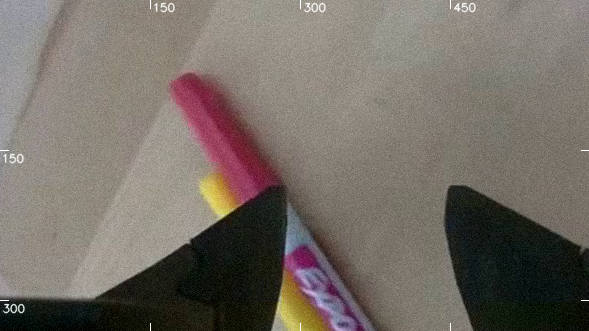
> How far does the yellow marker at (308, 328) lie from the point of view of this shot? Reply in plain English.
About 12.9 cm.
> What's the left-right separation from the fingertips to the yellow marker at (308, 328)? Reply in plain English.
Approximately 1.0 cm to the left.
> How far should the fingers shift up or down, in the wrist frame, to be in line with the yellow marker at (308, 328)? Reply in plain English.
A correction of 4.1 cm down.
